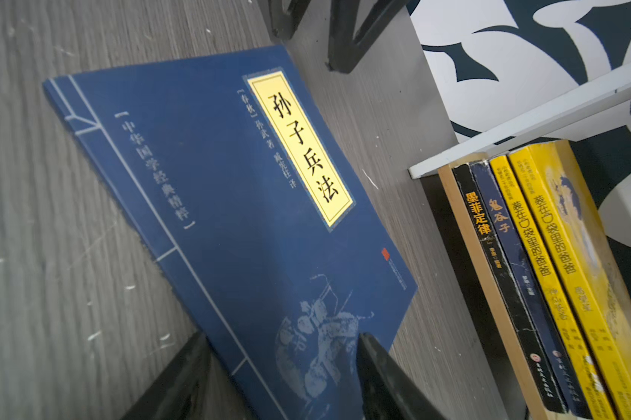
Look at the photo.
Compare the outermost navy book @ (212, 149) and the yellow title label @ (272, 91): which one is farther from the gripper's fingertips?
yellow title label
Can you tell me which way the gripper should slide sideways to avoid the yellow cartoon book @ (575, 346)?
left
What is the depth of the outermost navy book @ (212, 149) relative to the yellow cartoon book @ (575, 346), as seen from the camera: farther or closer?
closer
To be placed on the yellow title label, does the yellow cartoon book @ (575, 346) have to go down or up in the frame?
up
